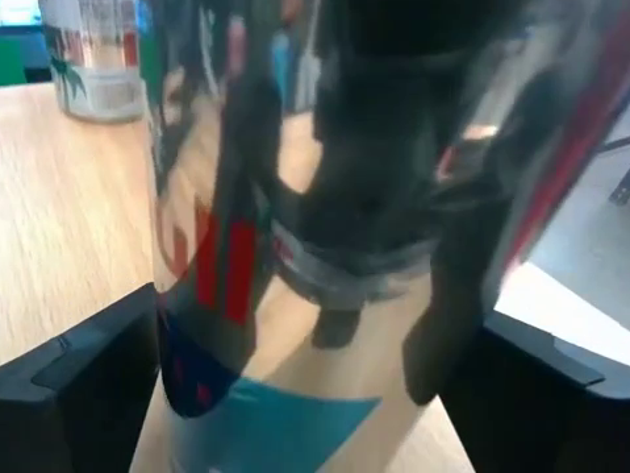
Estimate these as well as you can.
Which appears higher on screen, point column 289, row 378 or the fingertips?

The fingertips are higher in the camera image.

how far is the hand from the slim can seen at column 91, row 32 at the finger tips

Around 0.181 m, I'd say.

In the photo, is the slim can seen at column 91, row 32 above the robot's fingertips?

Yes.

